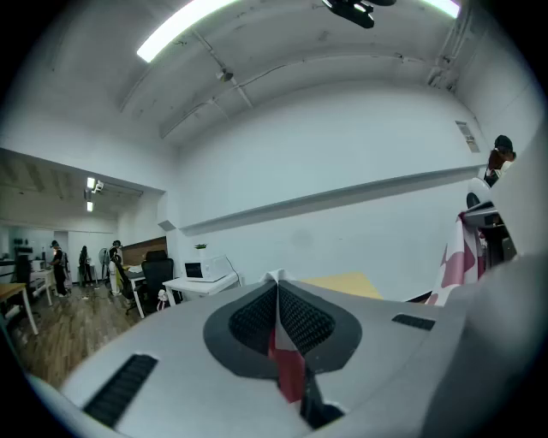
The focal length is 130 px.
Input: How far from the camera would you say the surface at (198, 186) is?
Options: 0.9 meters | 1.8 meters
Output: 1.8 meters
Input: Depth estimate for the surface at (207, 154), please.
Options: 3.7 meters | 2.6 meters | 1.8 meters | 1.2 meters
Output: 1.8 meters
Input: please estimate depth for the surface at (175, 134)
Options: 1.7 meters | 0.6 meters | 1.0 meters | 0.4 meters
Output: 1.7 meters
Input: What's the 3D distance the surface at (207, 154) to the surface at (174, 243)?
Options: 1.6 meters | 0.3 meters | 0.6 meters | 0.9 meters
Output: 1.6 meters
